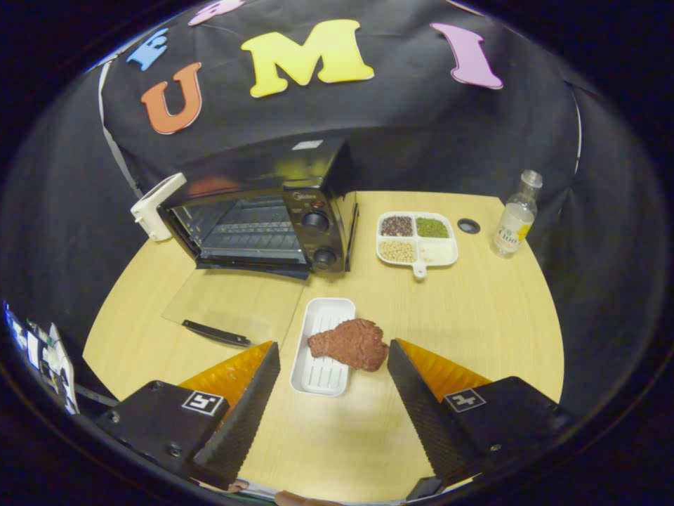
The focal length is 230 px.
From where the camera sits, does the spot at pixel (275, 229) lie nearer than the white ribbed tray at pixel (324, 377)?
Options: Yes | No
No
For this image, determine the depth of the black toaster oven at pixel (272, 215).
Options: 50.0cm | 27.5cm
50.0cm
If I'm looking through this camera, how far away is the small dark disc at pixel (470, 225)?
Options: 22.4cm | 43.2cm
43.2cm
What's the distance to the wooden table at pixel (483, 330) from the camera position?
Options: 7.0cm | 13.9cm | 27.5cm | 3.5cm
27.5cm
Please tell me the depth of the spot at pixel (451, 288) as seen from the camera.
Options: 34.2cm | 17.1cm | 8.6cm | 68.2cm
34.2cm
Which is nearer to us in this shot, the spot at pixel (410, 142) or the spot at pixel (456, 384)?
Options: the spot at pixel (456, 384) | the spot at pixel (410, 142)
the spot at pixel (456, 384)
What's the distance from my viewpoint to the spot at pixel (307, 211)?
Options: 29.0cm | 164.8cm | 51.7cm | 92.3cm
29.0cm
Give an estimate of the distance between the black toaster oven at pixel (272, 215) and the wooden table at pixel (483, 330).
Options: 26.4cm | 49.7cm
49.7cm
